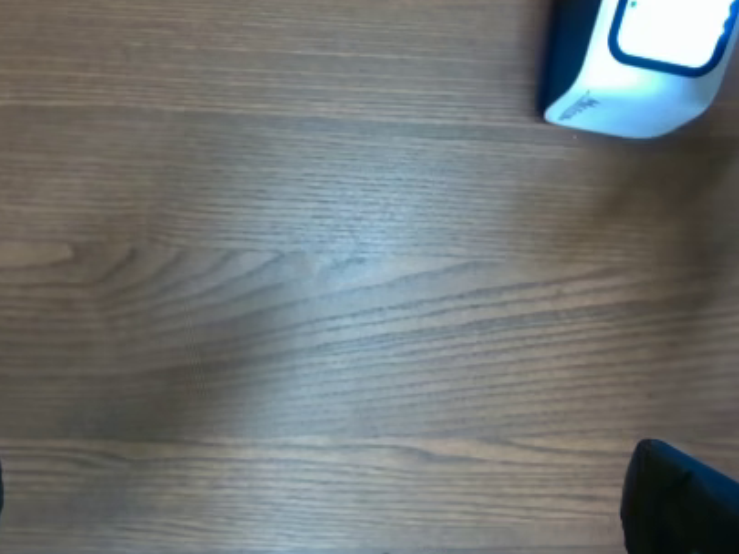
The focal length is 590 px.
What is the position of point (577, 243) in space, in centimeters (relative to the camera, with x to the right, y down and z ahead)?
(14.3, -2.4, 43.0)

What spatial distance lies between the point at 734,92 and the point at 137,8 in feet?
1.40

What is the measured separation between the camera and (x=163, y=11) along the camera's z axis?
368 millimetres

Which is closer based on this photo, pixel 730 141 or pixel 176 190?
pixel 176 190

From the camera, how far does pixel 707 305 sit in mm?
452

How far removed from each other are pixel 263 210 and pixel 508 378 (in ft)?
0.66

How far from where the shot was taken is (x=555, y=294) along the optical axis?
1.398 feet

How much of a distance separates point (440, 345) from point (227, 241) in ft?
0.52

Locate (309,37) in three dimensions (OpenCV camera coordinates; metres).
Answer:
(-0.041, -0.160, 0.389)

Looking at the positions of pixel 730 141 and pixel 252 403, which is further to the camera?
pixel 730 141

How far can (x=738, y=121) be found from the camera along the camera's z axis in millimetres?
458

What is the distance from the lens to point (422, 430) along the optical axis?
40.5cm

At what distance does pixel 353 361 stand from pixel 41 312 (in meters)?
0.20

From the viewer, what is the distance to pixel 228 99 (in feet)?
1.24

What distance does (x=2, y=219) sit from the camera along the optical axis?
346 mm

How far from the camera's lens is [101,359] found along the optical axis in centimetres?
35.9

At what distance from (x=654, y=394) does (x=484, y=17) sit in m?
0.29

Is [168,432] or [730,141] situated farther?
[730,141]

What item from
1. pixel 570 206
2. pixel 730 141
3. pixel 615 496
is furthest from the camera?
pixel 730 141

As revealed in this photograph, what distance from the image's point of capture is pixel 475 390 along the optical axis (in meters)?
0.41

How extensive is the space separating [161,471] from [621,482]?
0.34 metres

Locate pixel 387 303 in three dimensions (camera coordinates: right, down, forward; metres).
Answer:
(0.011, 0.017, 0.400)

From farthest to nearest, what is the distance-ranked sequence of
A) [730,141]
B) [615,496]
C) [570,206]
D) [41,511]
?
1. [730,141]
2. [570,206]
3. [41,511]
4. [615,496]
